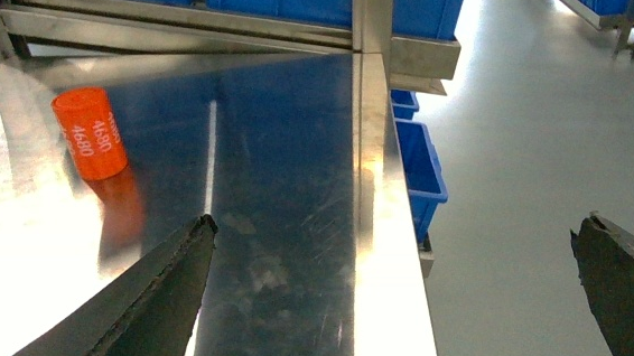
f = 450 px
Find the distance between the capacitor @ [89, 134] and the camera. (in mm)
429 mm.

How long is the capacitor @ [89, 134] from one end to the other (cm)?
9.4 cm.

